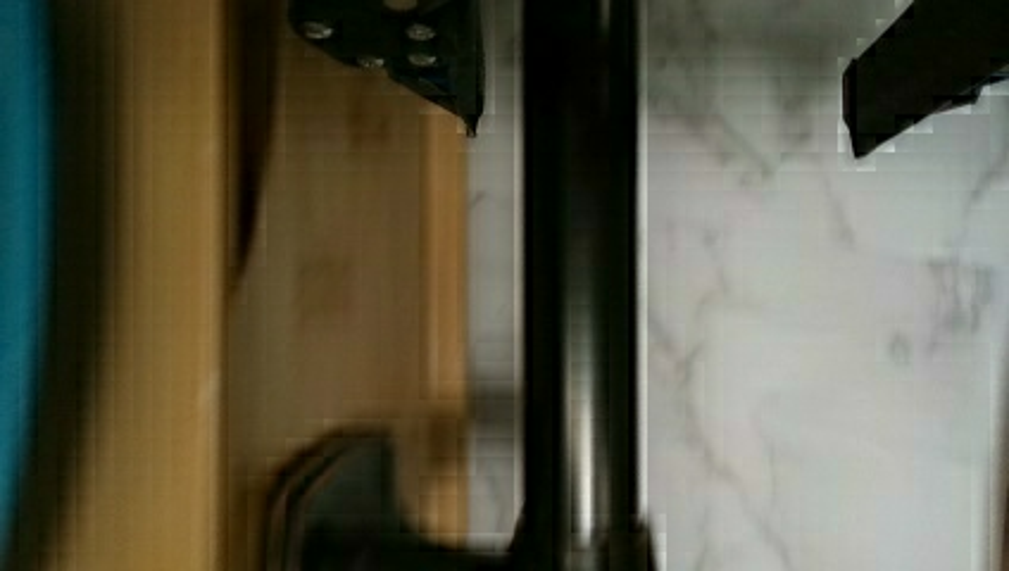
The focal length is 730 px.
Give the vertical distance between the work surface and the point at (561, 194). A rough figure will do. 0.09 metres
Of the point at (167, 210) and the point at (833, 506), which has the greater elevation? the point at (167, 210)
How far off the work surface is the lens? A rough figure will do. 0.22 metres
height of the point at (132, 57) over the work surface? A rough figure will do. 0.13 metres
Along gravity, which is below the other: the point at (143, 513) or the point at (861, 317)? the point at (861, 317)
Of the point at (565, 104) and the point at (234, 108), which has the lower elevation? the point at (565, 104)
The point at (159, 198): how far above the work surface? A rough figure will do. 0.13 metres
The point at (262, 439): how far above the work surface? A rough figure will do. 0.11 metres
